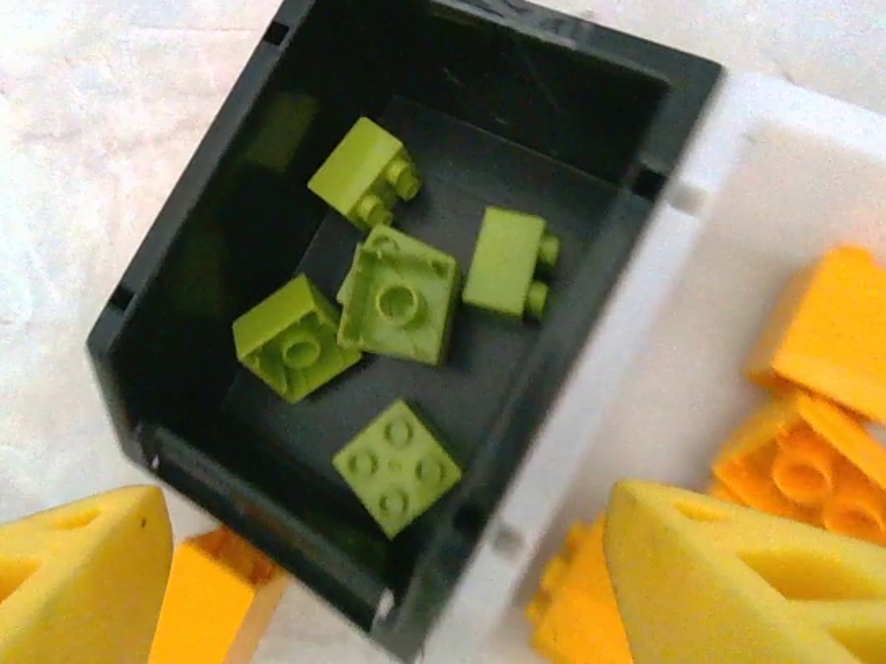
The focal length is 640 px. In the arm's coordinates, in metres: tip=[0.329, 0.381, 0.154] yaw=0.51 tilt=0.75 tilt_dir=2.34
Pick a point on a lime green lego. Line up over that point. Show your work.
Lime green lego: at (391, 464)
Going straight down, the gripper lands at: (445, 489)
Offset right in the image ≈ -0.026 m
Offset up in the image ≈ 0.004 m
Image right, in the arm's axes = (cos(yaw), sin(yaw)) = (cos(0.51), sin(0.51)) = (0.873, 0.488)
Image up, in the arm's axes = (-sin(yaw), cos(yaw)) = (-0.488, 0.873)
Move = offset right * image right + offset up * image up = -0.026 * (0.873, 0.488) + 0.004 * (-0.488, 0.873) = (-0.025, -0.009) m
New position = tip + move = (0.329, 0.381) + (-0.025, -0.009) = (0.304, 0.372) m
Distance to move = sqrt((-0.025)^2 + (-0.009)^2) = 0.027 m
Lined up before the move (within 0.02 m)? 0.027 >= 0.02, so no
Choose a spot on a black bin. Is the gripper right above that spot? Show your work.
Black bin: at (533, 109)
Going straight down, the gripper lands at: (445, 489)
Offset right in the image ≈ 0.027 m
Offset up in the image ≈ 0.114 m
Image right, in the arm's axes = (cos(yaw), sin(yaw)) = (cos(0.51), sin(0.51)) = (0.873, 0.488)
Image up, in the arm's axes = (-sin(yaw), cos(yaw)) = (-0.488, 0.873)
Move = offset right * image right + offset up * image up = 0.027 * (0.873, 0.488) + 0.114 * (-0.488, 0.873) = (-0.032, 0.113) m
New position = tip + move = (0.329, 0.381) + (-0.032, 0.113) = (0.297, 0.494) m
Distance to move = sqrt((-0.032)^2 + 0.113^2) = 0.117 m
Lined up (within 0.02 m)? 0.117 >= 0.02, so no
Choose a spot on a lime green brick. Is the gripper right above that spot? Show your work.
Lime green brick: at (370, 171)
Going straight down, the gripper lands at: (445, 489)
Offset right in the image ≈ -0.028 m
Offset up in the image ≈ 0.102 m
Image right, in the arm's axes = (cos(yaw), sin(yaw)) = (cos(0.51), sin(0.51)) = (0.873, 0.488)
Image up, in the arm's axes = (-sin(yaw), cos(yaw)) = (-0.488, 0.873)
Move = offset right * image right + offset up * image up = -0.028 * (0.873, 0.488) + 0.102 * (-0.488, 0.873) = (-0.074, 0.075) m
New position = tip + move = (0.329, 0.381) + (-0.074, 0.075) = (0.255, 0.456) m
Distance to move = sqrt((-0.074)^2 + 0.075^2) = 0.105 m
Lined up (within 0.02 m)? 0.105 >= 0.02, so no
